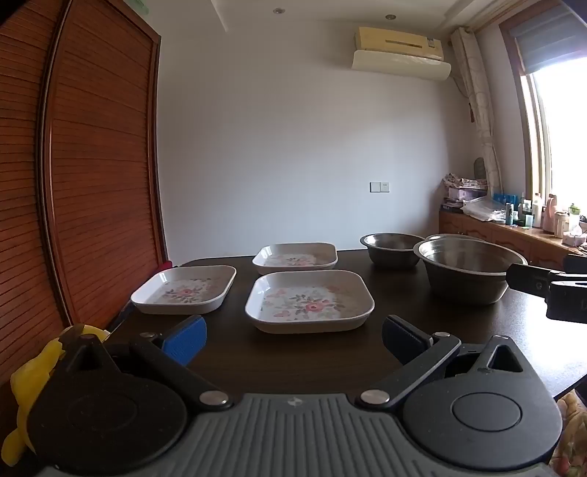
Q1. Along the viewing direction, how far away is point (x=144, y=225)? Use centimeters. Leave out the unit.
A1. 110.0

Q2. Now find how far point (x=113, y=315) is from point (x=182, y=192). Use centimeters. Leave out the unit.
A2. 144.7

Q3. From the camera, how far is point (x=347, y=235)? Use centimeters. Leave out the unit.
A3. 216.6

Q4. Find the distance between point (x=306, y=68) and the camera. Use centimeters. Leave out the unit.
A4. 181.2

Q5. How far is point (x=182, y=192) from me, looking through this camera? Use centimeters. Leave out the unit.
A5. 206.0

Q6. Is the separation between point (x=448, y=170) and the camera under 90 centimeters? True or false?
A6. False

